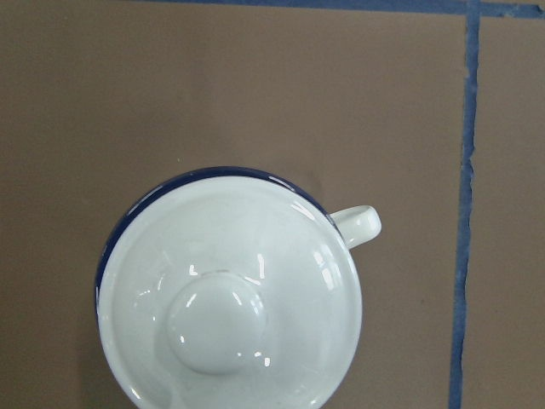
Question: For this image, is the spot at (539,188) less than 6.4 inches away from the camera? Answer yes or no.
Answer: no

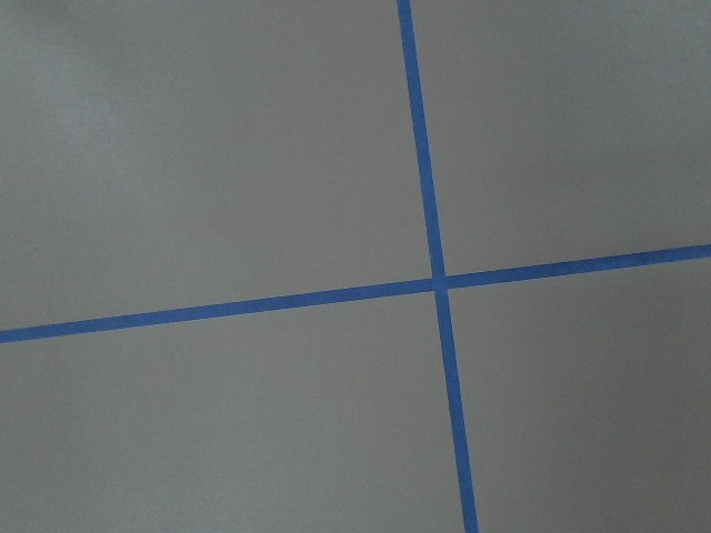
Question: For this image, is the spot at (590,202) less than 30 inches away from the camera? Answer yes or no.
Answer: yes

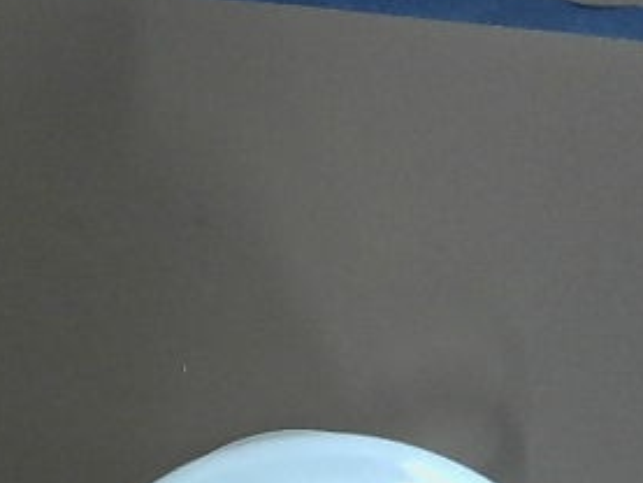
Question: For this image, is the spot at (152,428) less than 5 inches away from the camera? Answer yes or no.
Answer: no

